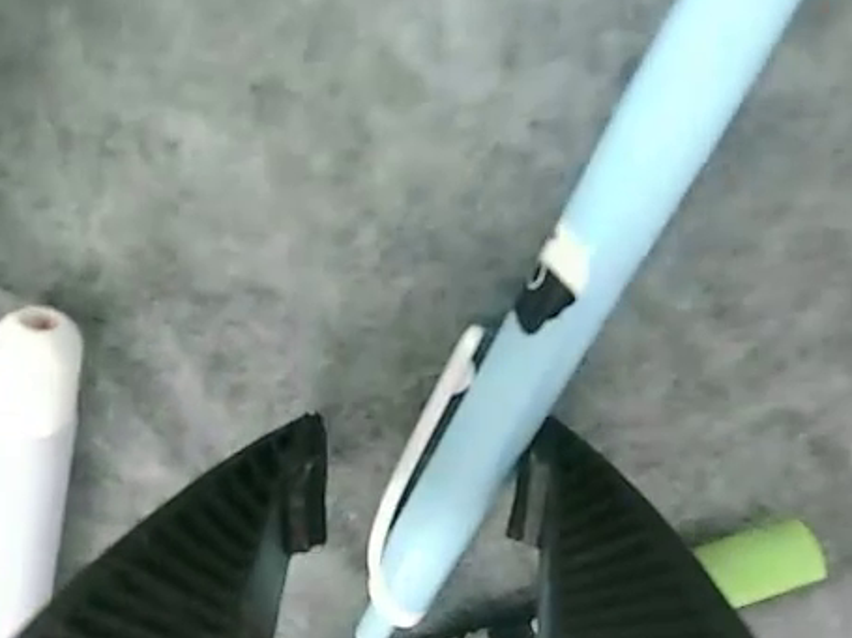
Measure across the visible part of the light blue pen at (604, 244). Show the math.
Actual size ≈ 1.1 cm
Edge pixels: (560, 218), (638, 265)
Size in pixels = sqrt((638 - 560)^2 + (265 - 218)^2) = 91 px
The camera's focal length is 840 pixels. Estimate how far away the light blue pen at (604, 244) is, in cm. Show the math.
Depth = focal length * actual size / size in pixels = 840 * 1.1 / 91 = 10.2 cm
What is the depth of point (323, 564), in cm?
13.3
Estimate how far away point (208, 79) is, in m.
0.098
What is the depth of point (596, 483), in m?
0.107
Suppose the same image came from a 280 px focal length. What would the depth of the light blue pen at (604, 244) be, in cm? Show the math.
Depth = focal length * actual size / size in pixels = 280 * 1.1 / 91 = 3.4 cm
